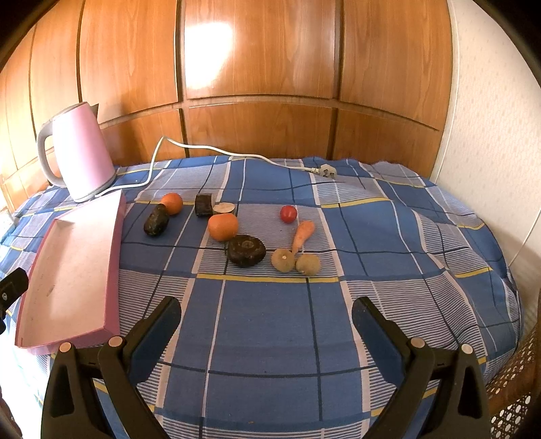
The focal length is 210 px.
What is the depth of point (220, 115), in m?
0.452
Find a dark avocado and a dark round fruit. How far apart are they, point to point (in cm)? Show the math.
Dark avocado: pixel (155, 220), depth: about 26.4 cm
Dark round fruit: pixel (245, 250), depth: about 23.6 cm
Gap in the image plane: about 13.8 cm
Depth gap = 26.4 - 23.6 = 2.8 cm
Straight-line distance = sqrt(gap in the image plane^2 + depth gap^2) = sqrt(13.8^2 + 2.8^2) = 14.1 cm
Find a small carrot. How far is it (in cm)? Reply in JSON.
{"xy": [303, 232], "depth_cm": 27.2}
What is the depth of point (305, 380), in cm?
14.0
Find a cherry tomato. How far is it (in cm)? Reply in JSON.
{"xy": [287, 213], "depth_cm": 30.1}
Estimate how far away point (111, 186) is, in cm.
41.4
